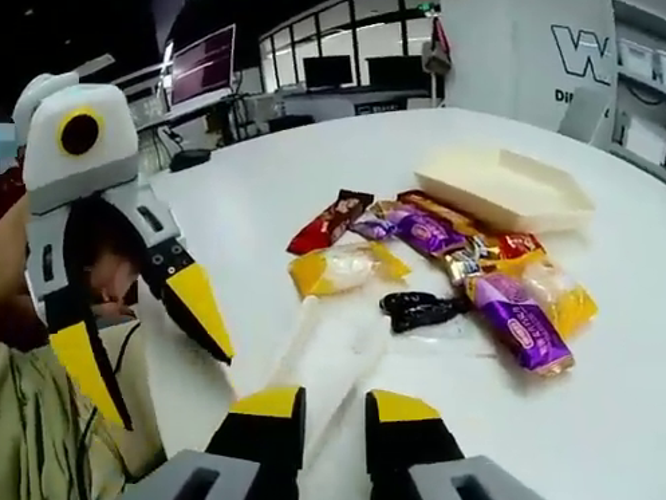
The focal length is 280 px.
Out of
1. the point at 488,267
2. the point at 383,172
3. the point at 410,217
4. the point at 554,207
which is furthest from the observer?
the point at 383,172

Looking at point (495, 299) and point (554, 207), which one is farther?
point (554, 207)

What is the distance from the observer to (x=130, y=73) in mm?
3197

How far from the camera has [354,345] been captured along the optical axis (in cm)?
14.6

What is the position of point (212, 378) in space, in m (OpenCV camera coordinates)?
(-0.066, 0.069, 0.132)

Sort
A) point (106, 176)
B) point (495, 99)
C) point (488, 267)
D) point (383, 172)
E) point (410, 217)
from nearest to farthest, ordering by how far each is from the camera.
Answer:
point (106, 176), point (488, 267), point (410, 217), point (383, 172), point (495, 99)

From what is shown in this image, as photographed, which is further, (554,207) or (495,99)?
(495,99)

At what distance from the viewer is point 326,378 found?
5.13 inches

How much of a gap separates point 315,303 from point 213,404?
8.7cm

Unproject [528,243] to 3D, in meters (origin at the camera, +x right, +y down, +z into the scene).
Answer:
(0.154, -0.007, 0.184)

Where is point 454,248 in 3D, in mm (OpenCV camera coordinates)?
(88, -2, 190)

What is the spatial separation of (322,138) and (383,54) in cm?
381.6

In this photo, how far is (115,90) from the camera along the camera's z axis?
98 mm

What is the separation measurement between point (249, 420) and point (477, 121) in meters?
0.930

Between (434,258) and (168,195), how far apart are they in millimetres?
409

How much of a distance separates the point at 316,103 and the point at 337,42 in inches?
97.45

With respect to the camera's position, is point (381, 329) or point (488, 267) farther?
point (488, 267)

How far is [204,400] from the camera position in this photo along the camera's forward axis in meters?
0.121

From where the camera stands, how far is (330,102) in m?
2.254

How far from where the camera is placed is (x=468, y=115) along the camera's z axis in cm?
83.4

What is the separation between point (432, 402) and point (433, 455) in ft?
0.191

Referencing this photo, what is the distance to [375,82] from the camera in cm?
326.4

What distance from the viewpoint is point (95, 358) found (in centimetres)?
7.5
